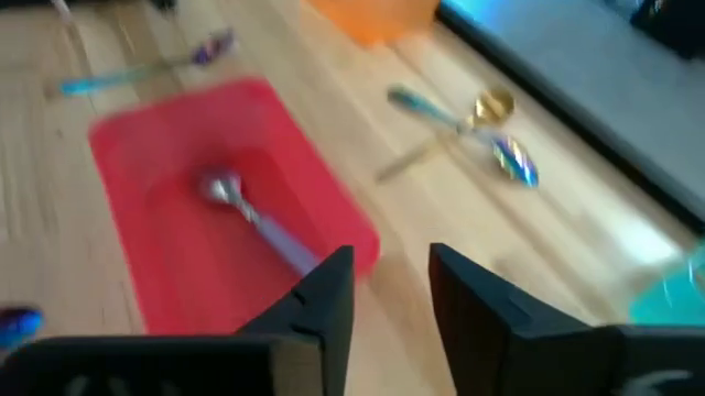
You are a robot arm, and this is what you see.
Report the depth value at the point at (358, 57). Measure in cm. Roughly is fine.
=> 42 cm
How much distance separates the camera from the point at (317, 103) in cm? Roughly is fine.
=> 37 cm
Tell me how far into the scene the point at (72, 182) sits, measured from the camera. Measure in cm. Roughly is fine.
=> 29 cm
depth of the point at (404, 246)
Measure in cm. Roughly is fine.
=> 28 cm
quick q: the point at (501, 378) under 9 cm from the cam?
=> Yes
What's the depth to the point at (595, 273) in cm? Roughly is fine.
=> 28 cm
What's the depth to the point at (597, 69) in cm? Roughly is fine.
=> 201 cm
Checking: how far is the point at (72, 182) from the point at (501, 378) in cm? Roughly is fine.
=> 34 cm
